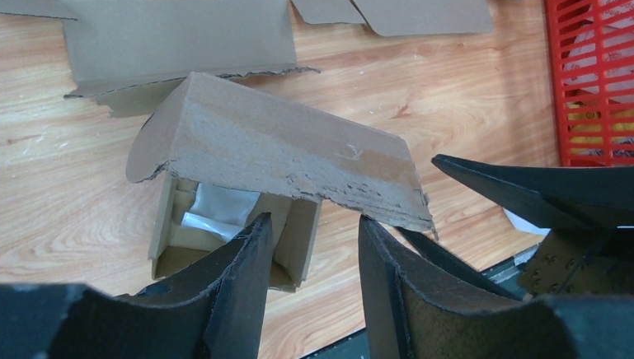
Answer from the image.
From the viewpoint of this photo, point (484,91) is 41.2cm away.
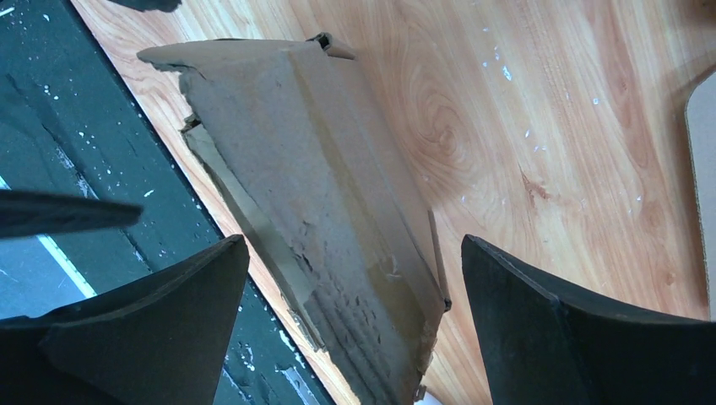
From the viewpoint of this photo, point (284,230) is 8.8cm away.
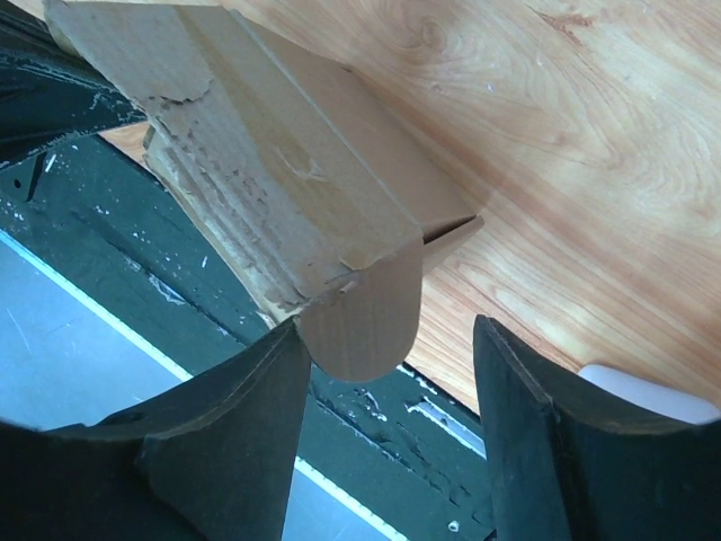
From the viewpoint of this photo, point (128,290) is 36.3cm away.
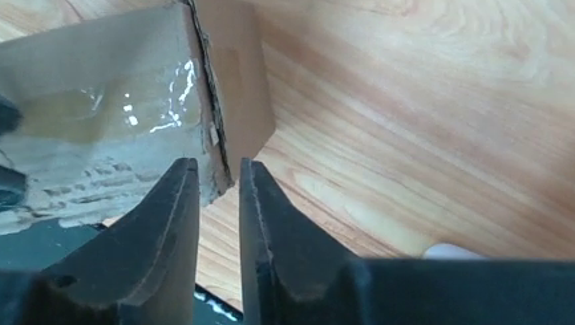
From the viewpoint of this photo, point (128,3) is 25.9cm away.
